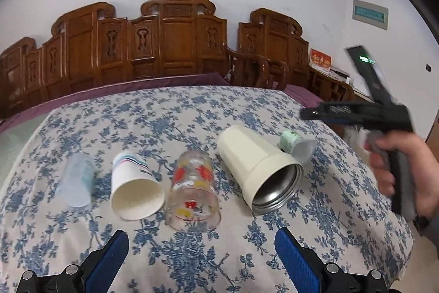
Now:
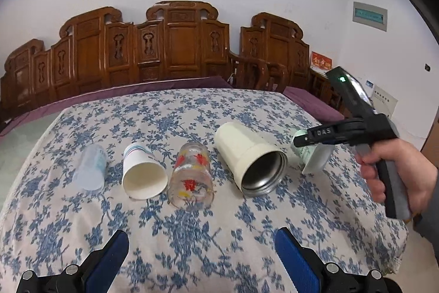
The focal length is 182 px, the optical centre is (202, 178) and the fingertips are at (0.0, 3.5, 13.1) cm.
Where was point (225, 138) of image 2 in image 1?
[231, 145]
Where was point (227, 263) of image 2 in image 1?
out of view
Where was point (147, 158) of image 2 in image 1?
[139, 173]
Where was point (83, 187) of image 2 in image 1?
[69, 203]
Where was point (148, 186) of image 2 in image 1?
[142, 203]
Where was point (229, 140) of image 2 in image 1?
[236, 147]
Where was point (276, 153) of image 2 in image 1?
[292, 165]
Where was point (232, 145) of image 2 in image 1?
[241, 154]
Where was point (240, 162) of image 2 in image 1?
[252, 176]
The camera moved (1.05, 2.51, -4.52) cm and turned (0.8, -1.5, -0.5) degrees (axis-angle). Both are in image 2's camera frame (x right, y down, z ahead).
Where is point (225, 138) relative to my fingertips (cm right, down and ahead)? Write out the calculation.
Same point in image 1: (231, 145)
Lens distortion: small
Corrected for the turn = (231, 145) rotated by (-0.8, 1.5, 0.5) degrees = (236, 148)
Disparity in x = 236 - 225 = 11 px
Pixels from centre = 236 - 202 = 34 px
Depth = (focal length · move right - pixels from centre · move ahead) / disparity = (182 · 1.05 - 34 · (-4.52)) / 11 = (191.1 - (-153.68)) / 11 = 344.78 / 11 = 31.3 cm
Right of the camera ≈ 4.1 cm
Down from the camera ≈ -7.1 cm
From the fingertips = (right, down, depth) - fingertips = (4.1, -7.1, 31.3) - (0.0, 3.5, 13.1) = (4.1, -10.6, 18.2) cm
Between the fingers? no
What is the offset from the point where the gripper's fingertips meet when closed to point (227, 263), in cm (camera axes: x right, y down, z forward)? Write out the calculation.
Same point in image 1: out of view, so can't triangulate
Depth ≈ 21.6 cm
Right of the camera ≈ 3.2 cm
Down from the camera ≈ 10.9 cm
From the fingertips = (right, down, depth) - fingertips = (3.2, 10.9, 21.6) - (0.0, 3.5, 13.1) = (3.2, 7.4, 8.5) cm
Between the fingers? no
